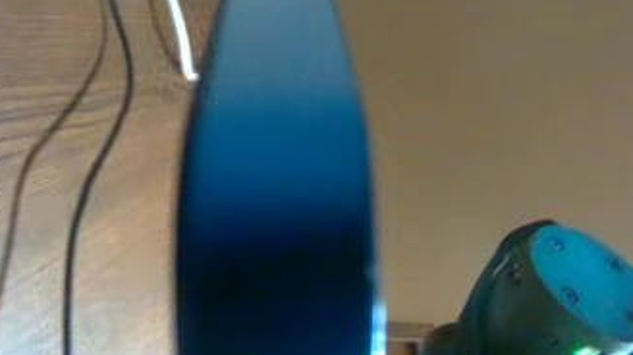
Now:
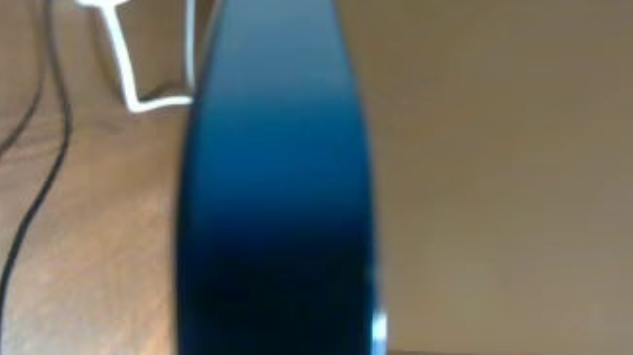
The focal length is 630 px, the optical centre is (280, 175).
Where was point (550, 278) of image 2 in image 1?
hidden
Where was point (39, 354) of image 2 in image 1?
[105, 316]
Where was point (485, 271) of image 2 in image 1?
hidden
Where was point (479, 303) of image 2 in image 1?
hidden
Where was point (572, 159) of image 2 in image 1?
out of view
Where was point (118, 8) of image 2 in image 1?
out of view
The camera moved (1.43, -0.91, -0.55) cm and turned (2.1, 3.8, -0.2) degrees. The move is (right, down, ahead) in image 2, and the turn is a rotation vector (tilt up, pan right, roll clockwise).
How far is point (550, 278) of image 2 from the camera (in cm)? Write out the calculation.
Match in image 1: hidden, so can't triangulate
Depth ≈ 89.5 cm
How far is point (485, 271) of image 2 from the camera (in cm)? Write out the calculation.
Match in image 1: hidden, so can't triangulate
Depth ≈ 91.0 cm
